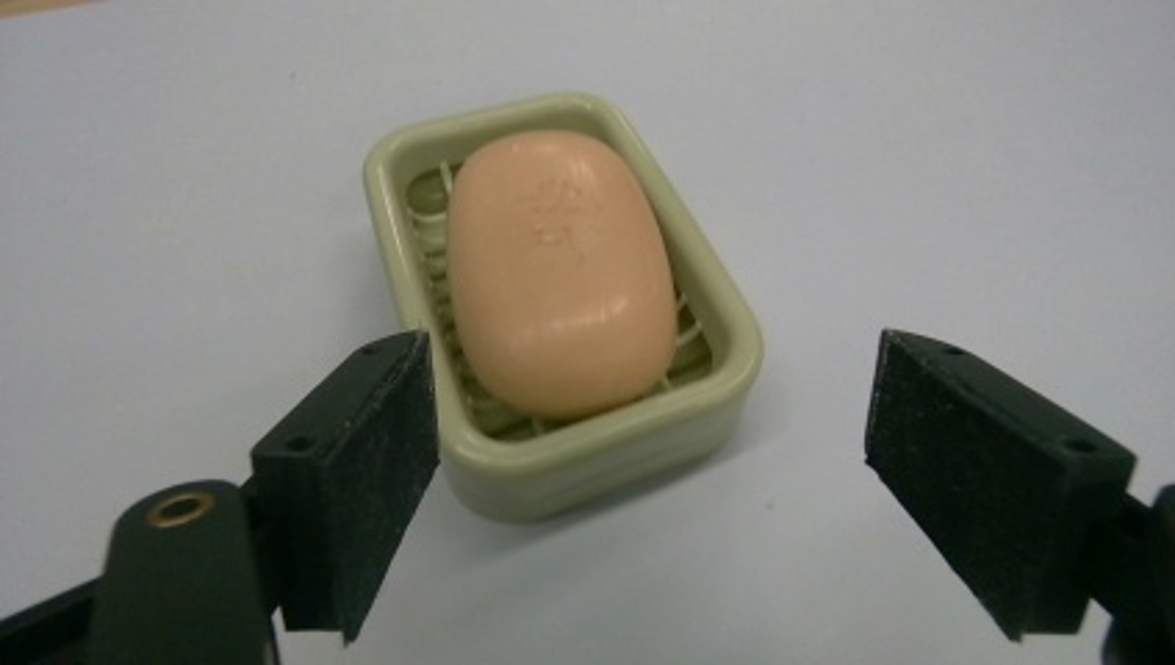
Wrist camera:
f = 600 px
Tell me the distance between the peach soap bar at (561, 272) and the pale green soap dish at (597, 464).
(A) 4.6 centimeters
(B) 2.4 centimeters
A
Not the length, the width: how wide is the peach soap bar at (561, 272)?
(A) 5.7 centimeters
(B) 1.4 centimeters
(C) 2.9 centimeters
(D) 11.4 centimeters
A
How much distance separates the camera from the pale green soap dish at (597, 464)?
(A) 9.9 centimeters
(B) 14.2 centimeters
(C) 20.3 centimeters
B
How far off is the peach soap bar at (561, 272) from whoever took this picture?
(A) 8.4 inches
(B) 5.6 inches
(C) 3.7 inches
B
